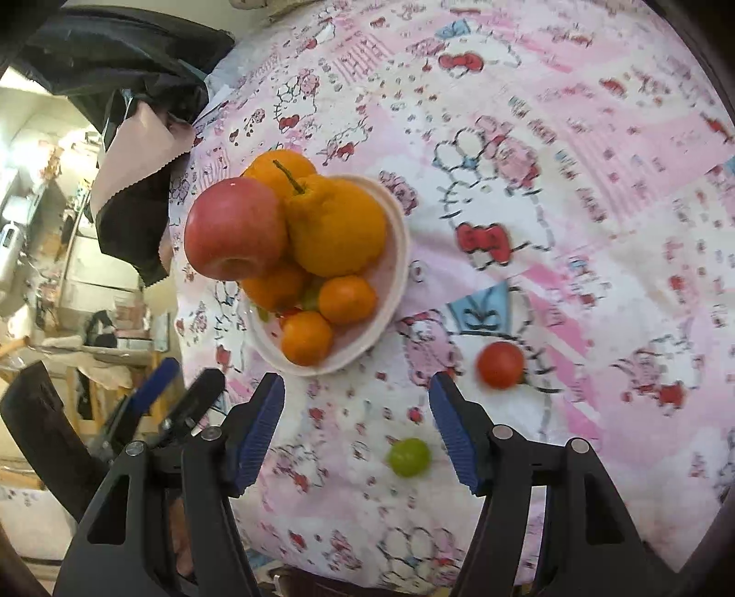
The distance between the lens and the spot at (466, 307) is 0.20 m.
The distance between the lens and the spot at (354, 546) is 0.20 m.
The distance between the lens and the spot at (434, 299) is 0.22 m.
The distance between the lens and the spot at (547, 141) is 0.16 m.
